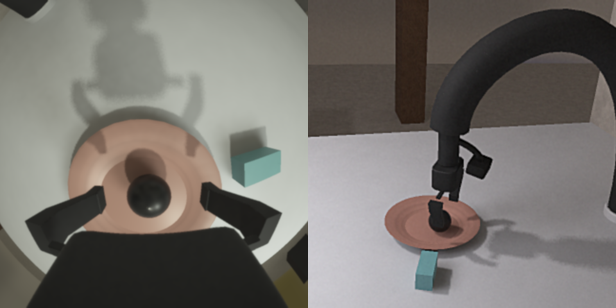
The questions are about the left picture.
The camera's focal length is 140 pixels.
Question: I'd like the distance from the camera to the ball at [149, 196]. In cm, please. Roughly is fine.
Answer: 13

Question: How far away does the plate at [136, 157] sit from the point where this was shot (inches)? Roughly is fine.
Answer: 7

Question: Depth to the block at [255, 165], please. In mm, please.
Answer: 137

